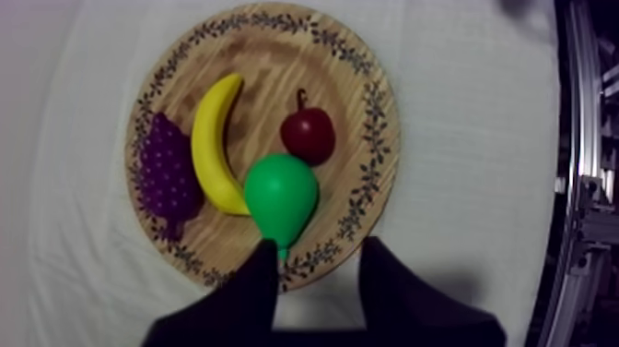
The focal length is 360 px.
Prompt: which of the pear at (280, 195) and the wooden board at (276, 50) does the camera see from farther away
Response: The wooden board is farther.

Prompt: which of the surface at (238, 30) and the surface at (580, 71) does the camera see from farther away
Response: The surface at (238, 30) is farther.

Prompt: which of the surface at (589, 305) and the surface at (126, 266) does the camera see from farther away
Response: The surface at (126, 266) is farther.

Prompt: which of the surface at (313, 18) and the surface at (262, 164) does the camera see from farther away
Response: The surface at (313, 18) is farther.

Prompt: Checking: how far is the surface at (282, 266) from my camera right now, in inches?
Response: The depth is 13.9 in.

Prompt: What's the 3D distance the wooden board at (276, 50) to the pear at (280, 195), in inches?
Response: About 6.8 in apart.

